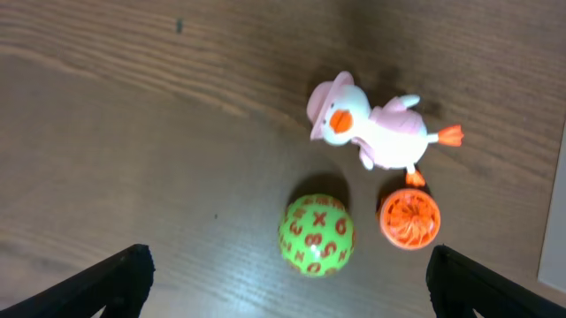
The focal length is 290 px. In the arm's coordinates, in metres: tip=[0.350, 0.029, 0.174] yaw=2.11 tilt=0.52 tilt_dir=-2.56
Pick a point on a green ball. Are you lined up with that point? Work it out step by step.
Green ball: at (317, 232)
Going straight down, the gripper lands at: (288, 212)
Offset right in the picture ~ 0.021 m
Offset up in the picture ~ -0.013 m
Picture right, in the arm's axes = (cos(yaw), sin(yaw)) = (cos(2.11), sin(2.11)) = (-0.513, 0.858)
Picture up, in the arm's axes = (-sin(yaw), cos(yaw)) = (-0.858, -0.513)
Move = offset right * picture right + offset up * picture up = 0.021 * (-0.513, 0.858) + (-0.013) * (-0.858, -0.513) = (0.000, 0.025) m
New position = tip + move = (0.350, 0.029) + (0.000, 0.025) = (0.350, 0.054) m
Length of the move = sqrt(0.000**2 + 0.025**2) = 0.025 m
Lined up (within 0.02 m)? 0.025 >= 0.02, so no
